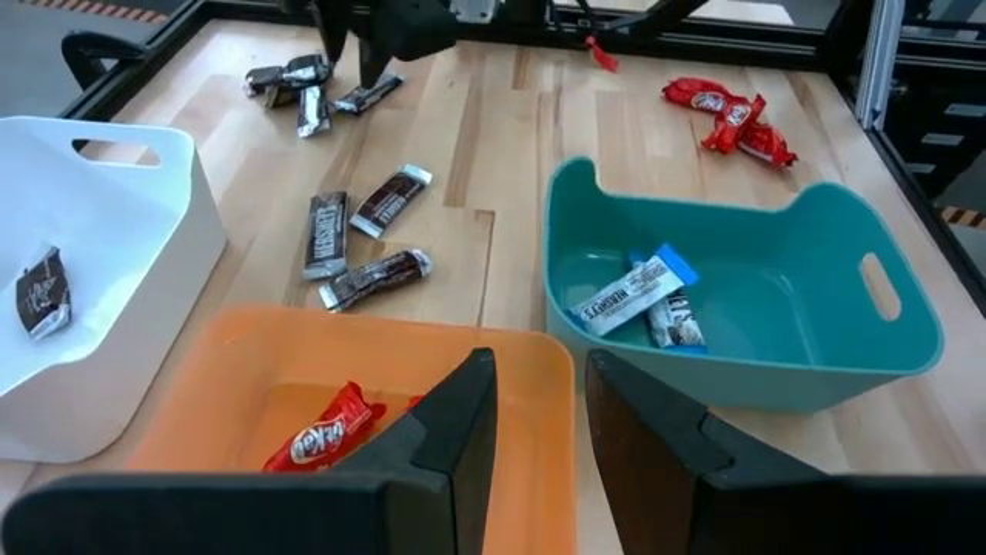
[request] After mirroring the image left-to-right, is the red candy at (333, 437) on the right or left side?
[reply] Right.
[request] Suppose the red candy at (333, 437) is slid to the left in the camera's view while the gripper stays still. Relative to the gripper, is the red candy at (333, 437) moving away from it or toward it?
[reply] Away from it.
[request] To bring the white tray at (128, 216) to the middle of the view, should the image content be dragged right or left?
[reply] Right.
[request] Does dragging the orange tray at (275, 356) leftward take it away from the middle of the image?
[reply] Yes.
